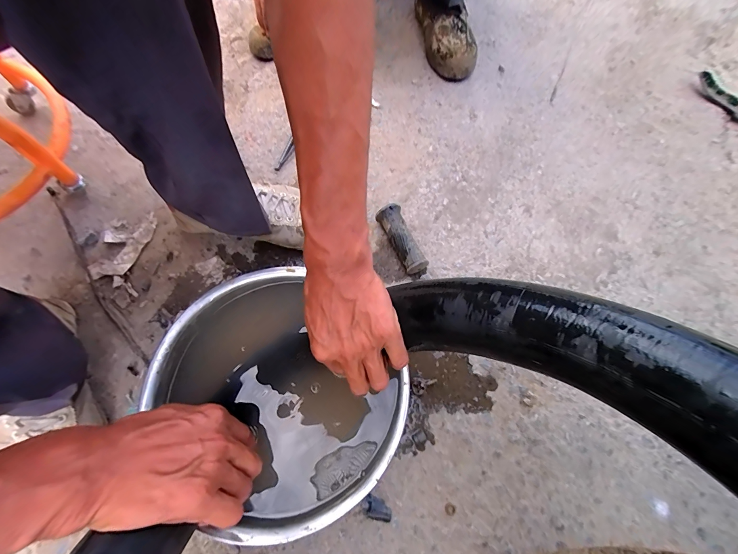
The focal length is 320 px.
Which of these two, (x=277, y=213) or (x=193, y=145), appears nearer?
(x=193, y=145)

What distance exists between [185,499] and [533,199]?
62.4 centimetres

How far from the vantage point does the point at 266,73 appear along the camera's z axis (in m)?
0.65

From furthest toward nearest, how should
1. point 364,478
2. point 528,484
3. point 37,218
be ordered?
point 37,218
point 528,484
point 364,478

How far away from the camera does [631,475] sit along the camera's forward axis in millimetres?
398

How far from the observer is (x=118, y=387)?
42.6 cm

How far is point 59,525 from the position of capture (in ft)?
0.65

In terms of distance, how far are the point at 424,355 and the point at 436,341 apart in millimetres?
176

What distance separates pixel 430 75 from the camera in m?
0.67

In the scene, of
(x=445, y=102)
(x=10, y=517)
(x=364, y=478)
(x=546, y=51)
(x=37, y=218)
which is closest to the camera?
(x=10, y=517)

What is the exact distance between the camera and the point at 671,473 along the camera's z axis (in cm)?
42.0

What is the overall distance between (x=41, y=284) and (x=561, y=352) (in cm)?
66.8

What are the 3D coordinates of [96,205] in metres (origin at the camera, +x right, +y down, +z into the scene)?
(-0.454, -0.119, 0.524)

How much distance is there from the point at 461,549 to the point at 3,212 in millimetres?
728

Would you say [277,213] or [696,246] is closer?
[277,213]

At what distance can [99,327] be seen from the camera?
1.487ft

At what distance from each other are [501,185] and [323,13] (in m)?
0.45

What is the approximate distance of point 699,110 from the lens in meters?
0.66

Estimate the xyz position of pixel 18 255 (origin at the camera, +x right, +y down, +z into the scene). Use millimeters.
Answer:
(-537, -33, 483)

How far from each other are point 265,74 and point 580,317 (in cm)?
71.9

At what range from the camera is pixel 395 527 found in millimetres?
372

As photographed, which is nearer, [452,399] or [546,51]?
[452,399]

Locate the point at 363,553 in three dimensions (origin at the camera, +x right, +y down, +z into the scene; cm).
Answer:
(-0.6, 32.1, 36.5)
